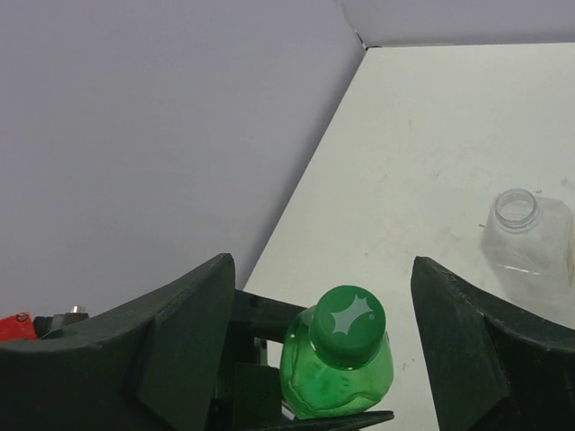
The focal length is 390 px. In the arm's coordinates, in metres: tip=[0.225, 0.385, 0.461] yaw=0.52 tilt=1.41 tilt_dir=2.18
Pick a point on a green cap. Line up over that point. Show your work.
Green cap: at (349, 314)
Spot straight below the gripper: (345, 277)
Offset right in the image ~ 0.002 m
Offset up in the image ~ -0.016 m
Image right, in the arm's axes = (cos(yaw), sin(yaw)) = (cos(0.52), sin(0.52)) = (0.868, 0.497)
Image up, in the arm's axes = (-sin(yaw), cos(yaw)) = (-0.497, 0.868)
Move = offset right * image right + offset up * image up = 0.002 * (0.868, 0.497) + (-0.016) * (-0.497, 0.868) = (0.010, -0.013) m
Goal = tip + move = (0.225, 0.385) + (0.010, -0.013) = (0.235, 0.372) m
Length of the move = sqrt(0.010**2 + (-0.013)**2) = 0.016 m
Lined up before the move (within 0.02 m)? 0.016 < 0.02, so yes
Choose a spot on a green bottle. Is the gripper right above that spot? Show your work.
Green bottle: at (336, 364)
Spot straight below the gripper: (345, 277)
Offset right in the image ~ -0.008 m
Offset up in the image ~ -0.032 m
Image right, in the arm's axes = (cos(yaw), sin(yaw)) = (cos(0.52), sin(0.52)) = (0.868, 0.497)
Image up, in the arm's axes = (-sin(yaw), cos(yaw)) = (-0.497, 0.868)
Move = offset right * image right + offset up * image up = -0.008 * (0.868, 0.497) + (-0.032) * (-0.497, 0.868) = (0.009, -0.032) m
Goal = tip + move = (0.225, 0.385) + (0.009, -0.032) = (0.234, 0.353) m
Length of the move = sqrt(0.009**2 + (-0.032)**2) = 0.033 m
Lined up (within 0.02 m)? 0.033 >= 0.02, so no
